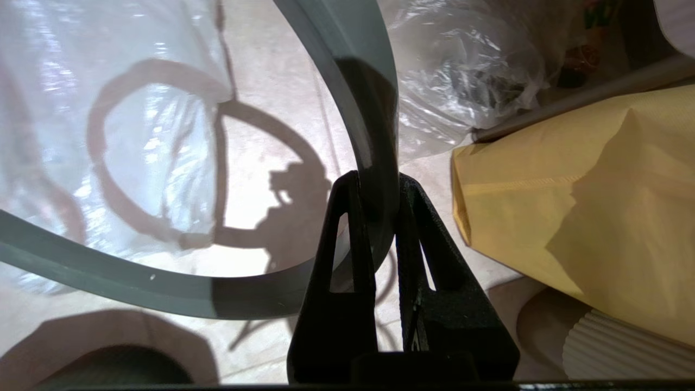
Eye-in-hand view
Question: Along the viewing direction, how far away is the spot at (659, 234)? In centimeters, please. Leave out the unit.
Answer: 25.3

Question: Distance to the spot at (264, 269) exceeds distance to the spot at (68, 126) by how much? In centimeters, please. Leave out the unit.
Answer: 10.3

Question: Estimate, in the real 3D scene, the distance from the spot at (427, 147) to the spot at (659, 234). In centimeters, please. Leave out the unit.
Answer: 26.8

